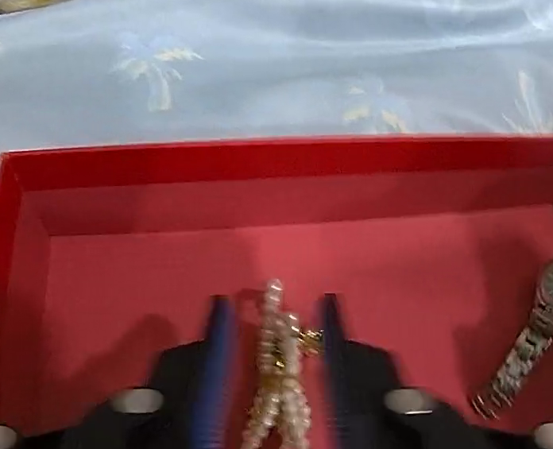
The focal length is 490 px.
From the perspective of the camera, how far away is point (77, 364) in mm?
148

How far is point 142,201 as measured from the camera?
0.520 ft

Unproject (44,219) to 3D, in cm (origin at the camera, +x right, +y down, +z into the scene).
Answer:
(-8.0, 0.0, 15.6)

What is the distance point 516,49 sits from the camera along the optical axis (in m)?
0.23

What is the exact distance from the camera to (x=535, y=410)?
157 mm

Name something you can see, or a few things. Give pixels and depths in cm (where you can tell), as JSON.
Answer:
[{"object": "silver wristwatch", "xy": [539, 332], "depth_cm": 16.6}, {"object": "shallow red tray", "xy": [314, 160], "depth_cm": 15.3}, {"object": "pearl bracelet", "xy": [277, 399]}]

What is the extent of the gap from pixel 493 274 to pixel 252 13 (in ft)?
0.52

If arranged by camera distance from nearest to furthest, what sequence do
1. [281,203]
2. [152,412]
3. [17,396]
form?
[152,412] < [17,396] < [281,203]

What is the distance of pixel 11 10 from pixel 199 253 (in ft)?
0.58

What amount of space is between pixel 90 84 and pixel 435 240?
161 millimetres

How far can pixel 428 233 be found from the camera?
18.8 centimetres

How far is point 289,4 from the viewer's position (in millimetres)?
218

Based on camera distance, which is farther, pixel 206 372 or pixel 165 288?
pixel 165 288

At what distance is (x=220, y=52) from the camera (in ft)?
0.70

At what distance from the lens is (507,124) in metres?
0.20

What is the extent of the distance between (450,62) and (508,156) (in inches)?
3.04

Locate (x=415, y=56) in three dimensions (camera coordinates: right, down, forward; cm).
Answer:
(6.8, -8.1, 22.2)

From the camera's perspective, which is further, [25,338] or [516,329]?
[516,329]
